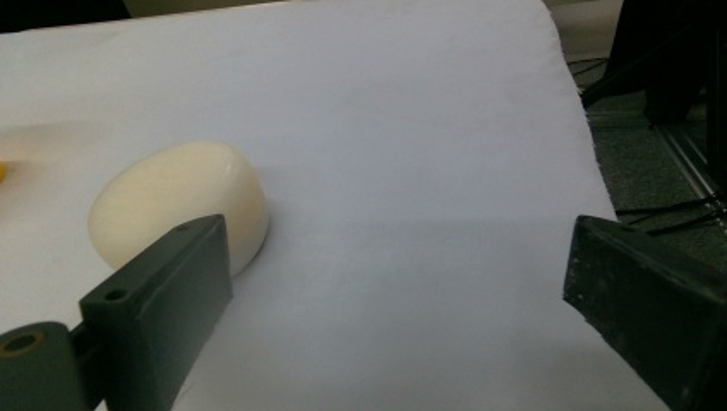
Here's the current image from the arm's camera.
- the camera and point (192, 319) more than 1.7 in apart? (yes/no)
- Yes
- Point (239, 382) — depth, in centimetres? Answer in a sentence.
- From the lens, point (239, 382) is about 12.5 cm away.
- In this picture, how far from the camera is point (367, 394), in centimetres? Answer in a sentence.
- From the viewpoint of this photo, point (367, 394) is 11.7 cm away.
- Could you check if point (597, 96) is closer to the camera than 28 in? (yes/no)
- No
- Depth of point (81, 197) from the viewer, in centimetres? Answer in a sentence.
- Along the camera's viewing axis, point (81, 197) is 21.5 cm out.
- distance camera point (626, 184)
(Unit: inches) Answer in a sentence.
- The distance from the camera to point (626, 184) is 45.8 in.
